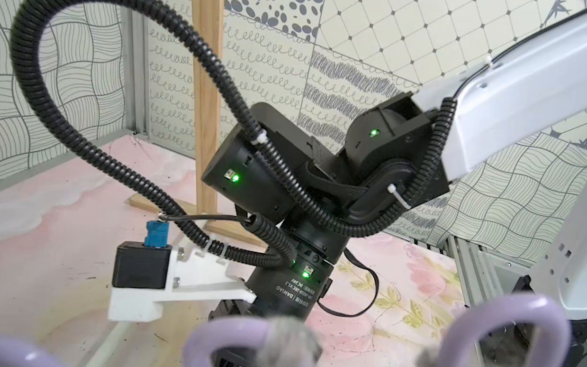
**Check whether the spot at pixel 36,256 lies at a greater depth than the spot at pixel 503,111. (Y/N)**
Y

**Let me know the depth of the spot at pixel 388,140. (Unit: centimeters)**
22.0 centimetres

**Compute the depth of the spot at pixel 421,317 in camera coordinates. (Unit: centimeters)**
45.3 centimetres

